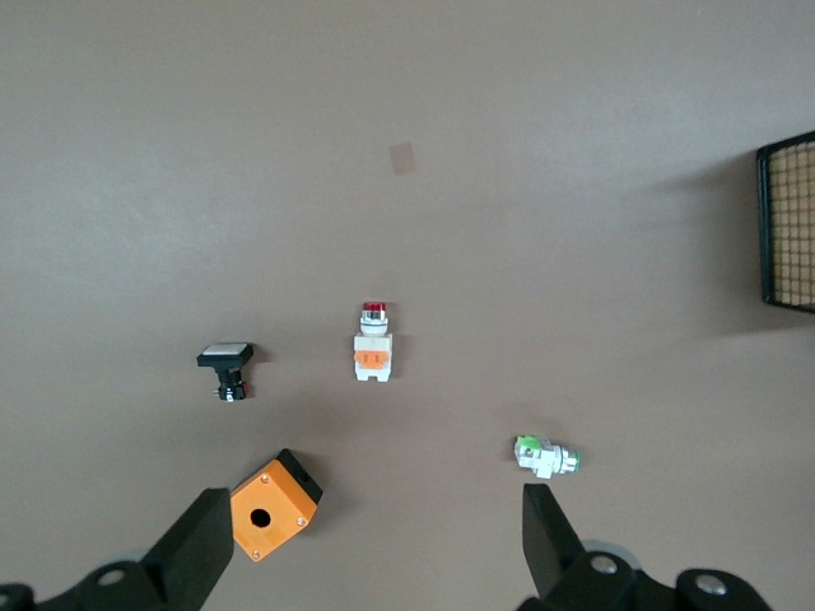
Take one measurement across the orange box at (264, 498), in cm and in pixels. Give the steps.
Actual size: about 7.5 cm
Edges: (248, 478), (294, 535)
Size in pixels = sqrt((294 - 248)^2 + (535 - 478)^2) = 73 px
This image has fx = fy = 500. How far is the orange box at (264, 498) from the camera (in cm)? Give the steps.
Depth = focal length * actual size / size in pixels = 500 * 7.5 / 73 = 51.4 cm
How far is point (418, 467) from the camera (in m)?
0.56
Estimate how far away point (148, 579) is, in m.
0.10
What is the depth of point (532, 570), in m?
0.14
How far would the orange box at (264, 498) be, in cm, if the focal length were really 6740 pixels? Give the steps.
Depth = focal length * actual size / size in pixels = 6740 * 7.5 / 73 = 692.5 cm
